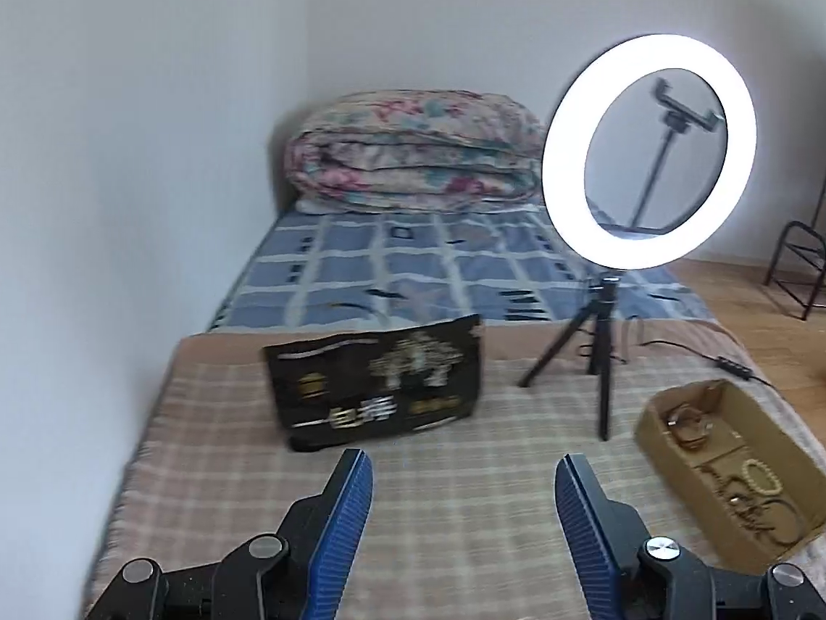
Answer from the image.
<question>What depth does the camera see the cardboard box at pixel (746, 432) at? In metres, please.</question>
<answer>0.516 metres from the camera.</answer>
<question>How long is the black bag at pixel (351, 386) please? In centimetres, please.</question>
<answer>I make the black bag at pixel (351, 386) about 23.0 centimetres.</answer>
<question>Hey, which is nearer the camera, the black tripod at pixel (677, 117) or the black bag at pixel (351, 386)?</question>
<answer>The black tripod is nearer.</answer>
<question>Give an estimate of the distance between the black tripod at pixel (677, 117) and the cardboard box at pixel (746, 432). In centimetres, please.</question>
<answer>Looks like 42.0 centimetres.</answer>
